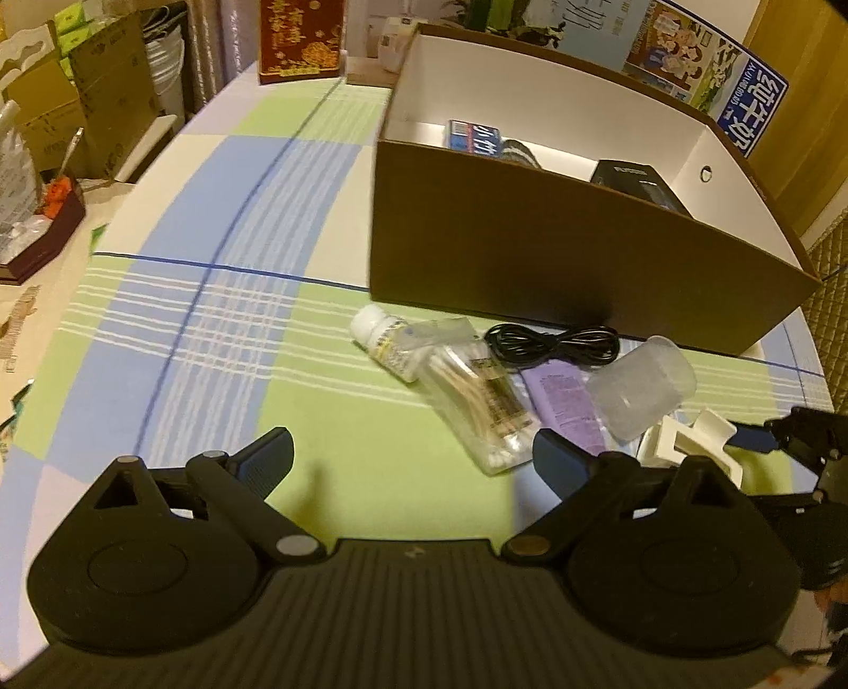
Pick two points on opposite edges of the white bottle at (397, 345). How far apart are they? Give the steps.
Real span: about 4.6 cm
Opposite edges: (355, 315), (420, 362)
Span in pixels = sqrt((420 - 355)^2 + (362 - 315)^2) = 80 px
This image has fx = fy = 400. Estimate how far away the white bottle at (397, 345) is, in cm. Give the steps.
Depth = focal length * real span / span in pixels = 400 * 4.6 / 80 = 23.0 cm
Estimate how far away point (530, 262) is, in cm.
21.1
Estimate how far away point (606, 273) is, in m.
0.21
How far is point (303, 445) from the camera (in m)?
0.20
